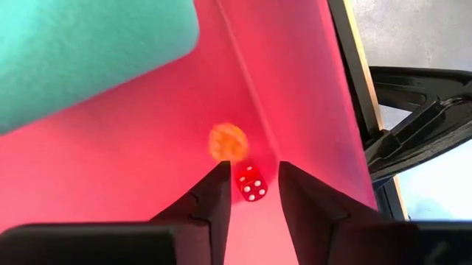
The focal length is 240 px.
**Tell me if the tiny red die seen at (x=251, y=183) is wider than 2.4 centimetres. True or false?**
False.

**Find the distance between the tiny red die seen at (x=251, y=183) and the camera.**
12.2 centimetres.

